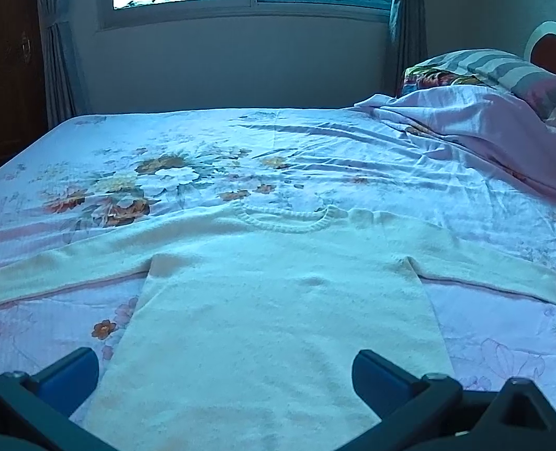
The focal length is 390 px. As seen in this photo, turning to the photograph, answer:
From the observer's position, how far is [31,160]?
97.0 cm

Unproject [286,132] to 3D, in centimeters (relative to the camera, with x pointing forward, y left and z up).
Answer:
(113.6, -3.0, 27.6)

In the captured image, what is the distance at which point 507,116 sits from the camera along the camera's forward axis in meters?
0.90

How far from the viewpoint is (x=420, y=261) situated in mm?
564

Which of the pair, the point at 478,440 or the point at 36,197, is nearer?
the point at 478,440

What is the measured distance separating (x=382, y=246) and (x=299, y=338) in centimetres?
23.9

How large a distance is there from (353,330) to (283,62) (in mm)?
1873

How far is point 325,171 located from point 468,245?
36.9 centimetres

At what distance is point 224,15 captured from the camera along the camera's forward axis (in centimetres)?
190.4

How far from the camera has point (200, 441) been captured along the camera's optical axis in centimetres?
29.8

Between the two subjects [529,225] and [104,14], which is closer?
[529,225]

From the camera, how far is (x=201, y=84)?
202.4cm

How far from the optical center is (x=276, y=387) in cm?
35.8

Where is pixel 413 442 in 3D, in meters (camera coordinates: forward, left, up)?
(0.068, -0.030, -0.044)

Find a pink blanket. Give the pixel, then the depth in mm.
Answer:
(488, 119), 918 mm

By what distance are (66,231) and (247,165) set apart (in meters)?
0.43

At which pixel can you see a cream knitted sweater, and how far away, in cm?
[268, 302], 47.3 cm

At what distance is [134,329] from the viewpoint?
0.42 meters

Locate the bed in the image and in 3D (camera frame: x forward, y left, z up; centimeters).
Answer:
[342,156], at (95.8, -16.2, 17.3)
